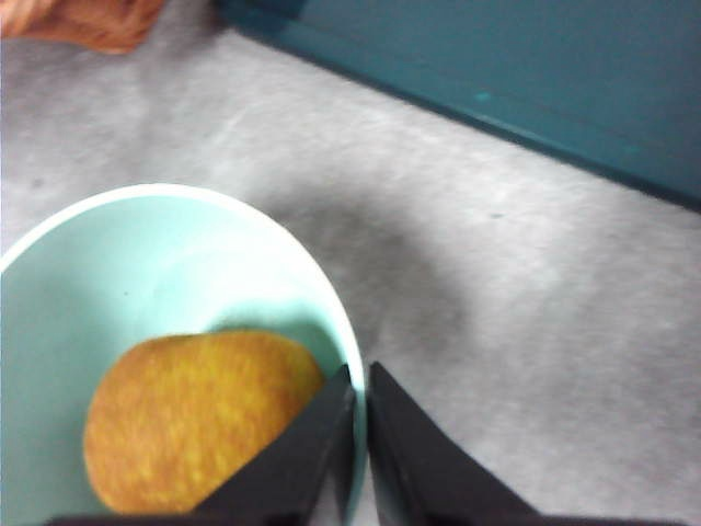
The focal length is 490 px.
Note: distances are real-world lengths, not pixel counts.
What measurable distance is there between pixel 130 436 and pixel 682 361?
0.149m

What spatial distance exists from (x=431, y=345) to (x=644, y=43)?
117 mm

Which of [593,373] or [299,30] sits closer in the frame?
[593,373]

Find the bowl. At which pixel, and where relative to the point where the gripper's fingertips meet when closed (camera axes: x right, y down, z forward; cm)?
[165, 264], offset (-6.4, -2.9, 3.8)

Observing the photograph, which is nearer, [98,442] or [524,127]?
[98,442]

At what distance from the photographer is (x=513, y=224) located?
16.0cm

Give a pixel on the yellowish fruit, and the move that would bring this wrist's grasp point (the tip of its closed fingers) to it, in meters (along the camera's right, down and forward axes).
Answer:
(198, 421), offset (-0.040, 0.009, -0.003)

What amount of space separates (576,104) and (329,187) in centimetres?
8.6

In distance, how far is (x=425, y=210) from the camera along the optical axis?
169 mm

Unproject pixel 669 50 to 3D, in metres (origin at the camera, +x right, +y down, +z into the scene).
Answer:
(0.096, -0.065, 0.153)

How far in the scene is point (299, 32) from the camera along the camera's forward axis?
0.191 m

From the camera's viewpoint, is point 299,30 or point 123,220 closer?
point 123,220

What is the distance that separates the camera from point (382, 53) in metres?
0.178

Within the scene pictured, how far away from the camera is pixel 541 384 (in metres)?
0.149

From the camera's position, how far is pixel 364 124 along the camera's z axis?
0.181m

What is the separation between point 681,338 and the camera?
141 millimetres

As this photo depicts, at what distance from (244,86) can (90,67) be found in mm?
81

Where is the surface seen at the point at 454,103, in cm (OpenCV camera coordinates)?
(3.2, -5.3, 16.7)

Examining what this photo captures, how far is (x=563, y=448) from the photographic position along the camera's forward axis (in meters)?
0.144
